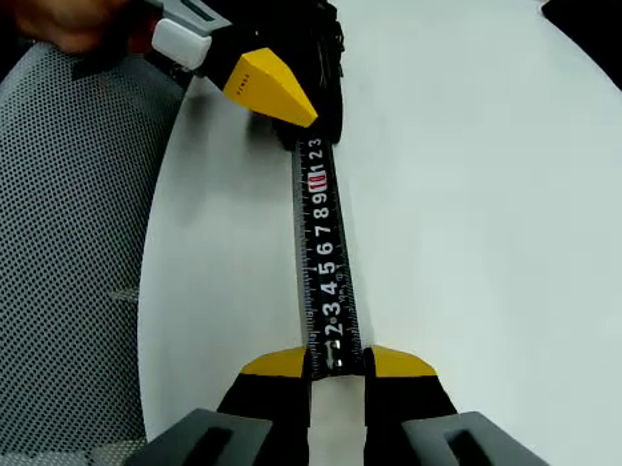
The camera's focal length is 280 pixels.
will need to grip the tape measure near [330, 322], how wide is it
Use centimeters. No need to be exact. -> ~2 centimeters
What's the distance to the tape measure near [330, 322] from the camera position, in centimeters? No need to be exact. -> ~11 centimeters
